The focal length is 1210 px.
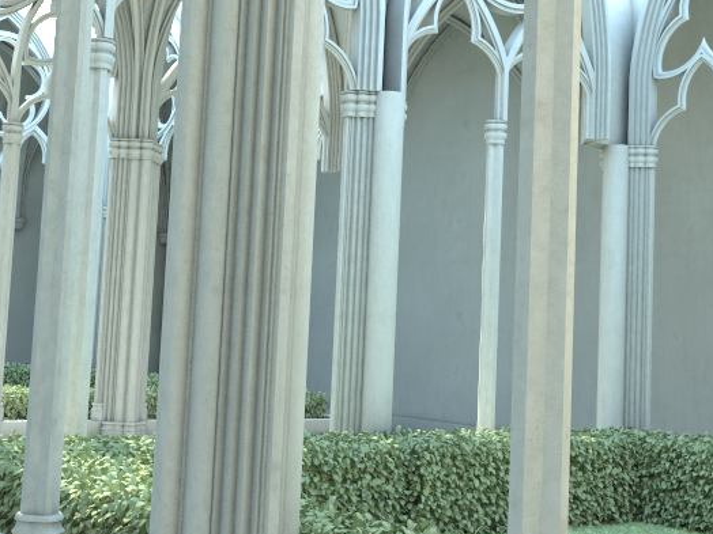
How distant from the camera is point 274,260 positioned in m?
4.68

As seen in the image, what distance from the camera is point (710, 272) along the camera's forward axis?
17.9m

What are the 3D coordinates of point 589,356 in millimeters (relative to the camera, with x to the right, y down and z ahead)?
(3709, 1421, 19506)

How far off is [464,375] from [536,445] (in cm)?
1814

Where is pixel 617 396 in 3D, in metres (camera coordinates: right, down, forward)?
(2.88, 1.42, 13.58)

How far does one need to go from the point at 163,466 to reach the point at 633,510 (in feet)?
27.4

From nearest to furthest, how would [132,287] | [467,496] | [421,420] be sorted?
[467,496] → [132,287] → [421,420]

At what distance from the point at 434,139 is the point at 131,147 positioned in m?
8.92

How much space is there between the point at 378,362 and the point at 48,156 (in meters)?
5.42

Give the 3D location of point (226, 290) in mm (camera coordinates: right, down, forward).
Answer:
(-510, 90, 4718)

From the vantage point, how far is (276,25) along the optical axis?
15.6 ft

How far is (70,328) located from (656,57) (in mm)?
9364

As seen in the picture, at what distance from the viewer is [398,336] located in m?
23.0

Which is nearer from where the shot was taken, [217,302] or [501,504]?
[217,302]

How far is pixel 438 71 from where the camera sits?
22665 millimetres

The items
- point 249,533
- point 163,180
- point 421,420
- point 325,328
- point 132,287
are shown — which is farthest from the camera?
point 163,180

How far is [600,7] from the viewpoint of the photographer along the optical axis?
13.4m

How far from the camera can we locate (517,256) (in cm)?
364

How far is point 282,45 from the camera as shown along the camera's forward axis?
187 inches

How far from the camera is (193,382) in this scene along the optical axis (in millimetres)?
4709

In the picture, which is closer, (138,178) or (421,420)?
(138,178)

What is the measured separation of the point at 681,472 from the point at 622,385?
73.0 inches

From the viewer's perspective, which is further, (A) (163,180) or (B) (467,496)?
(A) (163,180)
